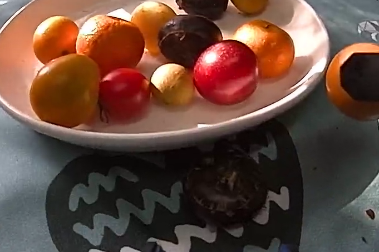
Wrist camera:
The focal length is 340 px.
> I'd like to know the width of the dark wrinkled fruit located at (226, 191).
1.5 inches.
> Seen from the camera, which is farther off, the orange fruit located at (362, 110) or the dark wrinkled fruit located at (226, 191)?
The dark wrinkled fruit.
